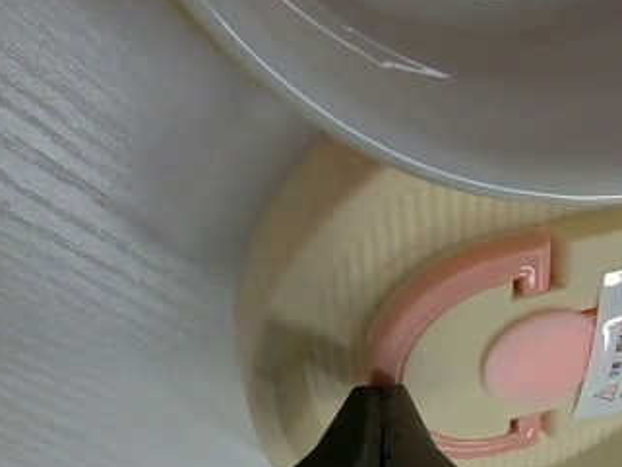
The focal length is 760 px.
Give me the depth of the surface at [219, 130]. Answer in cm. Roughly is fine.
13cm.
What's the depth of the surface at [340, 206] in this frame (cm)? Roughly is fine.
13cm.
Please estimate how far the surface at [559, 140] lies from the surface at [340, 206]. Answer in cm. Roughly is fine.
5cm.
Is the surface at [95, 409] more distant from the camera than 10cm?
Yes.
